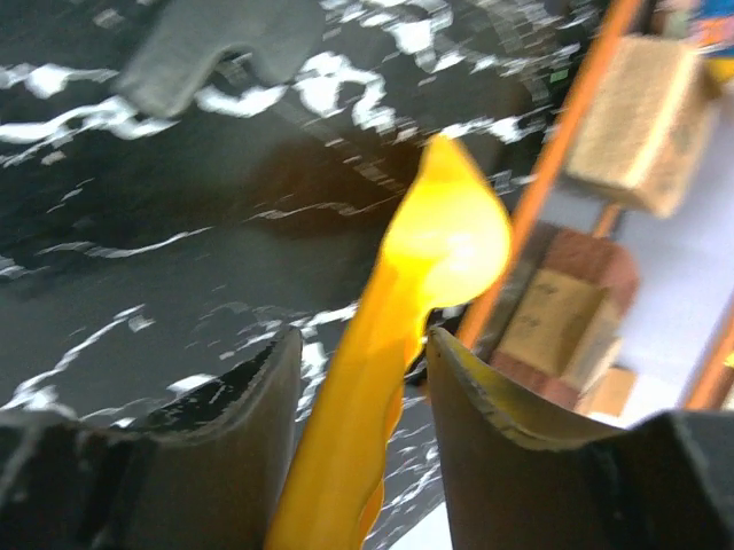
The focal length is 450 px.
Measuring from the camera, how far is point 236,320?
8.01 inches

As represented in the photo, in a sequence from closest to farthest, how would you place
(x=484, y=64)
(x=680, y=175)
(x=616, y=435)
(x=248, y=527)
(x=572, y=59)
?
1. (x=616, y=435)
2. (x=248, y=527)
3. (x=484, y=64)
4. (x=572, y=59)
5. (x=680, y=175)

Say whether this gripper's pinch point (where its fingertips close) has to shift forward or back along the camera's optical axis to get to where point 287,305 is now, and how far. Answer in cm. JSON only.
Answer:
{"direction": "forward", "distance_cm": 7.2}

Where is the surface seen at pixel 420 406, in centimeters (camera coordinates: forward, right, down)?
(36.1, 3.9, 10.2)

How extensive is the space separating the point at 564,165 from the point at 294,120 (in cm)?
24.0

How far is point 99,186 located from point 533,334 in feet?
1.04

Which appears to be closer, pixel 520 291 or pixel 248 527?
pixel 248 527

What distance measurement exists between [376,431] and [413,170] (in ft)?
0.55

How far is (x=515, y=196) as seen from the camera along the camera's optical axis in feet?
1.09

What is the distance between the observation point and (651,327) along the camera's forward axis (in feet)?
1.68

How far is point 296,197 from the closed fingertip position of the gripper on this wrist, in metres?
0.08

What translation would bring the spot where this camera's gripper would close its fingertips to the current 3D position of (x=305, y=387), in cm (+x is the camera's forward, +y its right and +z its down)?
(10.4, -3.5, 4.2)

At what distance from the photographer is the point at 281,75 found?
16.6 centimetres

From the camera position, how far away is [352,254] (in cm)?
24.0

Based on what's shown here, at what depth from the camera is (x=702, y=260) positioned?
0.48 m

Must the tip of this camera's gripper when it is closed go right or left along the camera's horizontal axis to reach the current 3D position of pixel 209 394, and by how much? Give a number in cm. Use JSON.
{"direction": "left", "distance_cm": 3.0}

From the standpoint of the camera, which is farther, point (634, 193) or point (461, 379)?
point (634, 193)

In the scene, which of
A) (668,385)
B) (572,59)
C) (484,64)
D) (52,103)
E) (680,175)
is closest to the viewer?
(52,103)

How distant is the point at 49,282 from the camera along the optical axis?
0.478 feet

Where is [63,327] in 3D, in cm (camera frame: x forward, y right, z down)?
(15.4, -10.6, 1.6)

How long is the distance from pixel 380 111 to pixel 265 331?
120 mm

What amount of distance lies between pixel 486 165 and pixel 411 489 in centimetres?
29.5

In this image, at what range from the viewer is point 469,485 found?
0.09 metres

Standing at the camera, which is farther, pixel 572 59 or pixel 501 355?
pixel 501 355

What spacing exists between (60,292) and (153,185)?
0.155 feet

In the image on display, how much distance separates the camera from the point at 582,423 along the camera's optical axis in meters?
0.07

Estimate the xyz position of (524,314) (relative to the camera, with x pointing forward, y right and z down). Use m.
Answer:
(0.372, 0.127, 0.029)
